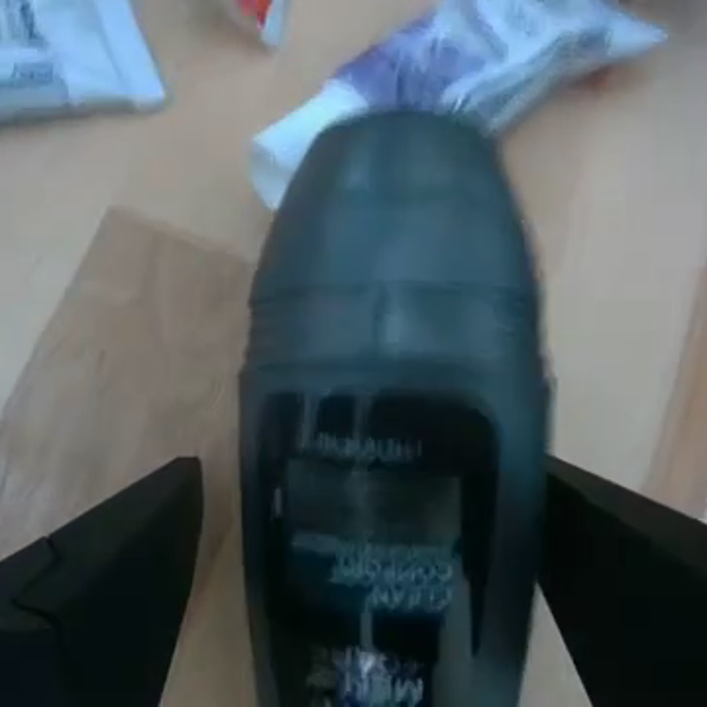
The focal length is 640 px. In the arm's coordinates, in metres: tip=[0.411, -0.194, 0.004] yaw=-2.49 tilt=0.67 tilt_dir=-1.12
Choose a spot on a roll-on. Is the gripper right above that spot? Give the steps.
Roll-on: at (393, 374)
Spot straight below the gripper: (367, 470)
Gap right in the picture ≈ -0.005 m (measured parallel to the ground, though from here the point appears right of the landing spot)
Gap up in the picture ≈ 0.007 m
Picture right, in the arm's axes = (cos(yaw), sin(yaw)) = (cos(-2.49), sin(-2.49)) = (-0.795, -0.606)
Picture up, in the arm's axes = (-sin(yaw), cos(yaw)) = (0.606, -0.795)
Move = gap right * picture right + gap up * picture up = -0.005 * (-0.795, -0.606) + 0.007 * (0.606, -0.795) = (0.008, -0.003) m
Target = tip + move = (0.411, -0.194) + (0.008, -0.003) = (0.419, -0.197) m
Distance to move = sqrt(0.008^2 + (-0.003)^2) = 0.009 m
Lined up (within 0.02 m)? 0.009 < 0.02, so yes
